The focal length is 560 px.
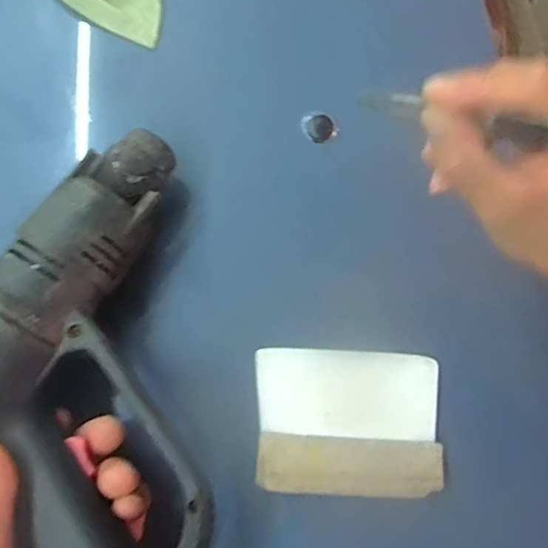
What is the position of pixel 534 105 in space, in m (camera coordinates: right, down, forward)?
(0.113, -0.073, 0.246)

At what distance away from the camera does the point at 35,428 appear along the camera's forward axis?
10.37 inches

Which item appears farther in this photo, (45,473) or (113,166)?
(113,166)

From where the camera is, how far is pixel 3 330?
26.2 centimetres

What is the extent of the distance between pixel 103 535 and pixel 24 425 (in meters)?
0.063

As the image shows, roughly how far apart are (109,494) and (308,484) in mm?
101

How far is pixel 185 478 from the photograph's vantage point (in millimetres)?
256

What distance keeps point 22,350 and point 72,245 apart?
0.183ft

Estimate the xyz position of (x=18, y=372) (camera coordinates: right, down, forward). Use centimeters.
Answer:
(-12.1, 4.6, 26.5)

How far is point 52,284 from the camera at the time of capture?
11.06 inches

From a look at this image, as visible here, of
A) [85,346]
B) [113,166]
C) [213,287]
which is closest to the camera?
[85,346]

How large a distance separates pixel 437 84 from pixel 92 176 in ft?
0.592

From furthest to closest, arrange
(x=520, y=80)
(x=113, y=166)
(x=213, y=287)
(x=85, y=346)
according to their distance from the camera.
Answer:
1. (x=213, y=287)
2. (x=113, y=166)
3. (x=85, y=346)
4. (x=520, y=80)

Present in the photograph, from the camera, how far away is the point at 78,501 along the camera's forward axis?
0.253 m

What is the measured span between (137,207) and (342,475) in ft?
0.589

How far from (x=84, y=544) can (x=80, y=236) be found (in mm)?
142

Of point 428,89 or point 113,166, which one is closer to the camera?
point 428,89

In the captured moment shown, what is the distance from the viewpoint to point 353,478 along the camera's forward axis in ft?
0.975

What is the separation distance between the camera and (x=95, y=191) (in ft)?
0.965

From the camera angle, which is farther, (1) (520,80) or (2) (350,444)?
(2) (350,444)

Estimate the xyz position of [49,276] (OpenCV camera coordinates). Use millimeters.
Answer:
(-112, 1, 281)

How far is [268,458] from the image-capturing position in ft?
0.980

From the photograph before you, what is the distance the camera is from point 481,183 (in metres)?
0.270
